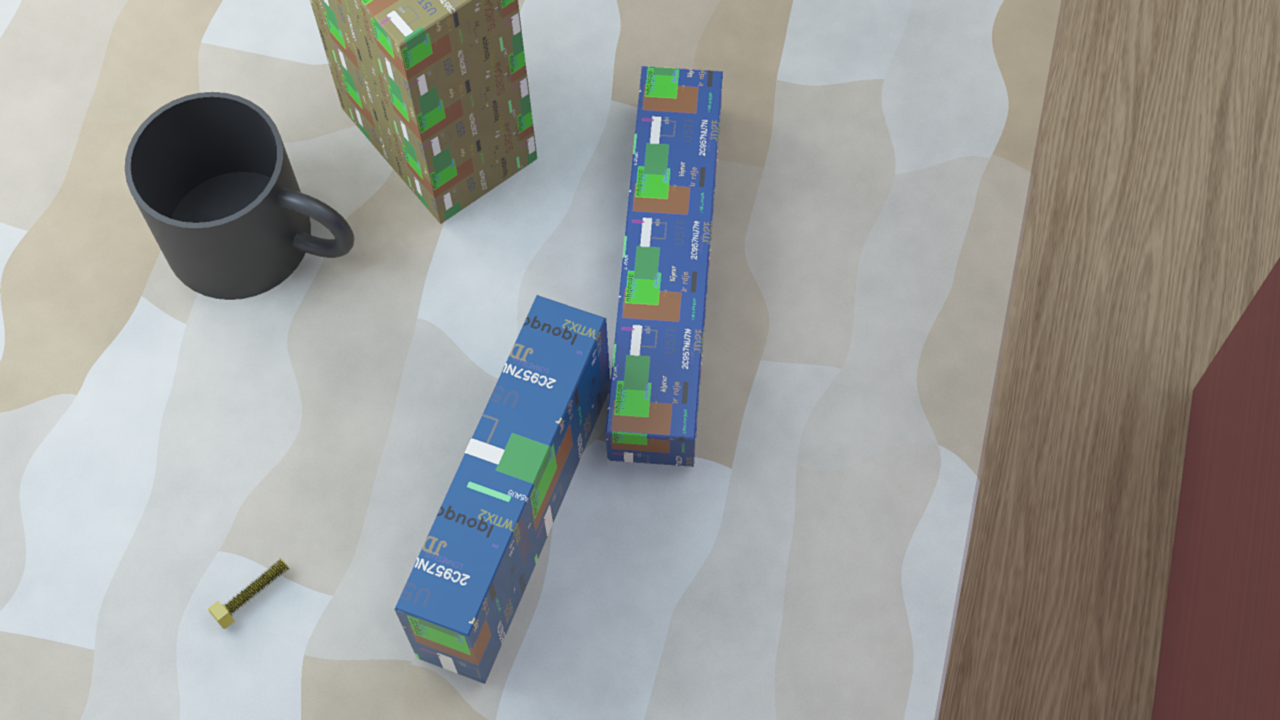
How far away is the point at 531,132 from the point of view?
98.3 cm

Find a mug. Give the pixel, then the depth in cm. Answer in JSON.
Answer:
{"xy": [216, 180], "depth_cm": 100.4}

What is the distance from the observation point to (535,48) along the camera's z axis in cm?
104.3

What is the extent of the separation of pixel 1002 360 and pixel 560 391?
2.790 feet

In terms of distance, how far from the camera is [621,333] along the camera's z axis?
0.923 meters

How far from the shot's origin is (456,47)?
87.2 centimetres

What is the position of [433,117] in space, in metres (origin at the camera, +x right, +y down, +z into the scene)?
(-0.103, -0.121, 0.906)

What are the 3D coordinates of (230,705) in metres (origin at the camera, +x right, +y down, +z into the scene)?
(-0.199, 0.168, 0.884)

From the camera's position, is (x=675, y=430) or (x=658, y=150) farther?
(x=658, y=150)

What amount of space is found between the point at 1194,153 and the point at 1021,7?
28.85 inches

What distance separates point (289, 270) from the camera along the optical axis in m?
0.979

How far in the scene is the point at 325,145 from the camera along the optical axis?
1017mm

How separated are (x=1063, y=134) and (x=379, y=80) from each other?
0.977 m

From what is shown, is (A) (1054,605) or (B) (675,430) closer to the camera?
(B) (675,430)

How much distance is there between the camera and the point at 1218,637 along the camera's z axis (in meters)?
1.320

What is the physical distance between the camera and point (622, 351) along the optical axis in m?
0.919

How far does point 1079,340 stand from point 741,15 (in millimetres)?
700

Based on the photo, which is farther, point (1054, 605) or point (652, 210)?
point (1054, 605)
